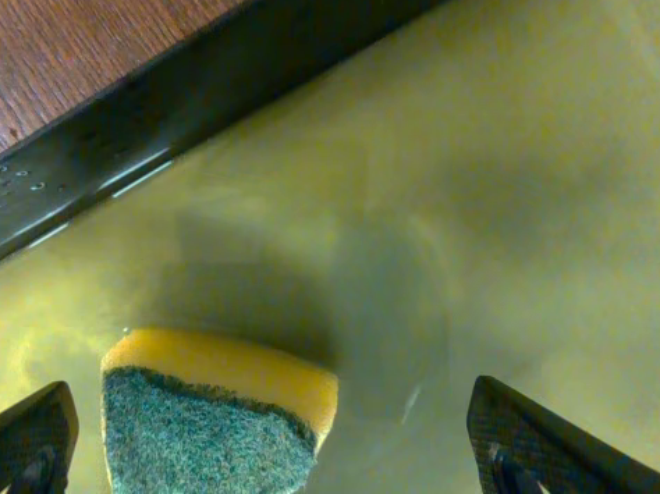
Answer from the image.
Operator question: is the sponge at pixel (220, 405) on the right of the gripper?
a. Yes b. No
b.

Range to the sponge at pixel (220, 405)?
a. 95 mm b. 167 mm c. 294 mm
a.

